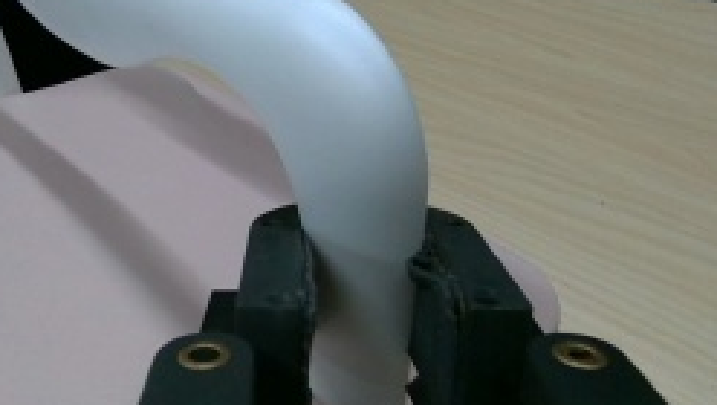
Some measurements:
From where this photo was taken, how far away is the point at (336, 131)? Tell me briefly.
Roughly 0.081 m.
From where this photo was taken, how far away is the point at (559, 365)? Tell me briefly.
Roughly 0.069 m.
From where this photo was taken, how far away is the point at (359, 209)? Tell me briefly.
Roughly 0.084 m.
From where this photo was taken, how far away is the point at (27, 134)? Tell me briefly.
Roughly 0.199 m.
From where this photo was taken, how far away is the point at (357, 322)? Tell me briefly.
Roughly 0.091 m.
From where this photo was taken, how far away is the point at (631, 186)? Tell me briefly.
Roughly 0.388 m.
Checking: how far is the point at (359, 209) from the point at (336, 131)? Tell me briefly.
0.011 m or so.
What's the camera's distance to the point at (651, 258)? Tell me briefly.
About 0.350 m from the camera.
